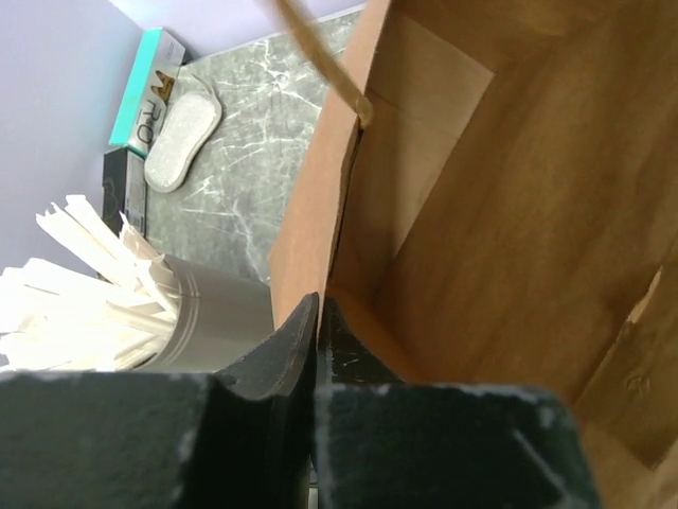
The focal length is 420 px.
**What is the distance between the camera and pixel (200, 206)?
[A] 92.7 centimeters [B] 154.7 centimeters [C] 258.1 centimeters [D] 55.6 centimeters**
[D] 55.6 centimeters

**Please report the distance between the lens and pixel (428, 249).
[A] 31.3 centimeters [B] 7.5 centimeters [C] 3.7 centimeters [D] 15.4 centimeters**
[A] 31.3 centimeters

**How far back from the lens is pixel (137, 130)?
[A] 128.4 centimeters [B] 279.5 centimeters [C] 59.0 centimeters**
[C] 59.0 centimeters

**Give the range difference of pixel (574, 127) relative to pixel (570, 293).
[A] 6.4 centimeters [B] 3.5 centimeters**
[B] 3.5 centimeters

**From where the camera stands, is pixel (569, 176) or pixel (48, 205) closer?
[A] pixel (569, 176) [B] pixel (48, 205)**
[A] pixel (569, 176)

